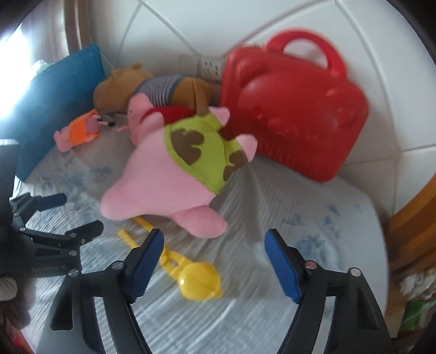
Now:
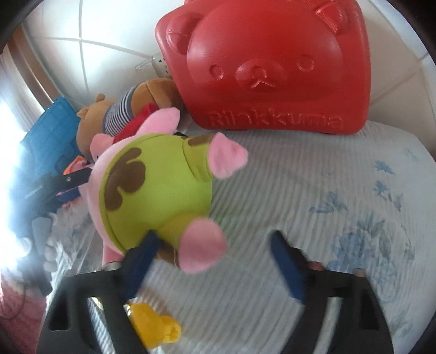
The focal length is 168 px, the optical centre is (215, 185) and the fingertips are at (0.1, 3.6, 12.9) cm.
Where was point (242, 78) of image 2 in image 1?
[271, 125]
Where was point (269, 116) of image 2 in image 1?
[274, 152]
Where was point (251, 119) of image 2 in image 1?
[261, 148]
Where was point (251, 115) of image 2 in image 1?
[263, 146]
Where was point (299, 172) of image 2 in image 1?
[280, 194]
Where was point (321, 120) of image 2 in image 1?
[304, 167]
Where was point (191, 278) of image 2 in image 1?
[195, 240]
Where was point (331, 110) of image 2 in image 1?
[314, 165]
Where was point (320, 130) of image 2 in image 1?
[301, 173]
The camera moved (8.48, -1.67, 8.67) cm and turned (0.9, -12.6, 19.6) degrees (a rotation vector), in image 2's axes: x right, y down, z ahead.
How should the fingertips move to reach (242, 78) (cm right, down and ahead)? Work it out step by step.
In image 1: (271, 125)
Lens distortion: large, but it has little effect on this depth
Without the rotation = (271, 125) rotated by (-0.9, 12.6, -19.6) degrees = (289, 100)
Parallax in x = 289 − 242 = 47 px
Pixels from centre = 289 − 215 = 74 px
Depth = (focal length × move right − pixels from centre × move ahead) / parallax = (168 × 8.48 − 74 × 8.67) / 47 = (1424.64 − 641.58) / 47 = 783.06 / 47 = 16.7 cm
Right of the camera ≈ 3.2 cm
Down from the camera ≈ -12.5 cm
Offset = (right, down, depth) − fingertips = (3.2, -12.5, 16.7) − (0.1, 3.6, 12.9) = (3.1, -16.1, 3.8) cm
Would the fingertips close on that exact spot? no
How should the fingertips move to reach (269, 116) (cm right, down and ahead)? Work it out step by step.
In image 1: (274, 152)
Lens distortion: large, but it has little effect on this depth
Without the rotation = (274, 152) rotated by (-0.9, 12.6, -19.6) degrees = (302, 125)
Parallax in x = 302 − 269 = 33 px
Pixels from centre = 302 − 215 = 87 px
Depth = (focal length × move right − pixels from centre × move ahead) / parallax = (168 × 8.48 − 87 × 8.67) / 33 = (1424.64 − 754.29) / 33 = 670.35 / 33 = 20.3 cm
Right of the camera ≈ 7.3 cm
Down from the camera ≈ -9.2 cm
Offset = (right, down, depth) − fingertips = (7.3, -9.2, 20.3) − (0.1, 3.6, 12.9) = (7.2, -12.8, 7.4) cm
Would the fingertips close on that exact spot? no
